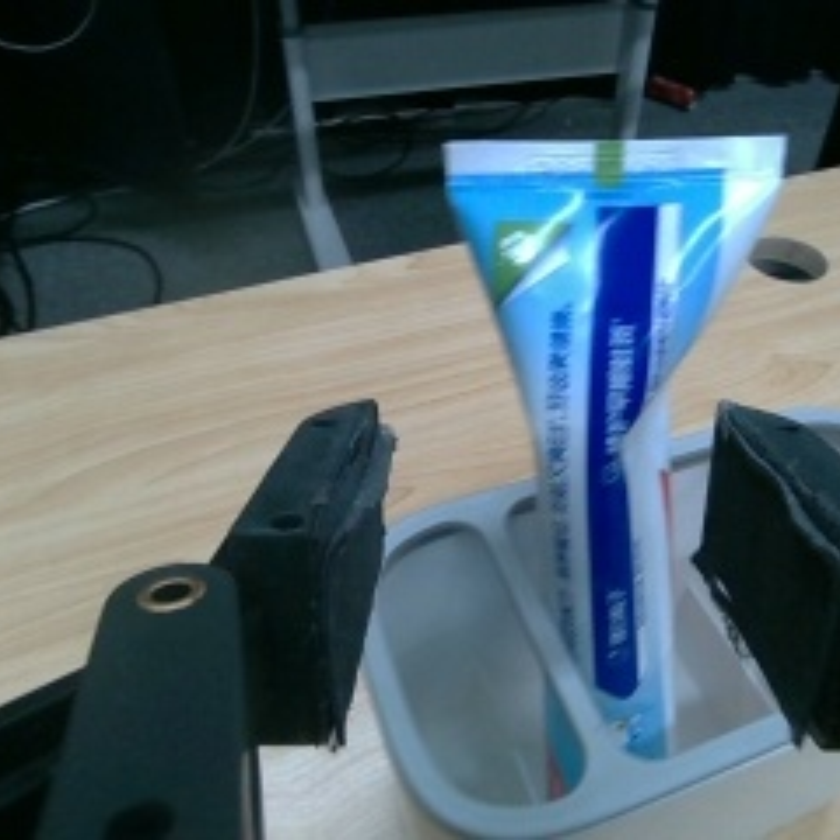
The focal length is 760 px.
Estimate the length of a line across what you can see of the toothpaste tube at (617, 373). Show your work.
Actual span ≈ 11.0 cm
Endpoints: (614, 143), (622, 741)
Span in the image = √((622 − 614)² + (741 − 143)²) = 598 px
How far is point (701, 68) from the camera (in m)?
2.154
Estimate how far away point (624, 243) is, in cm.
12.2
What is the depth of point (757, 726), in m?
0.146
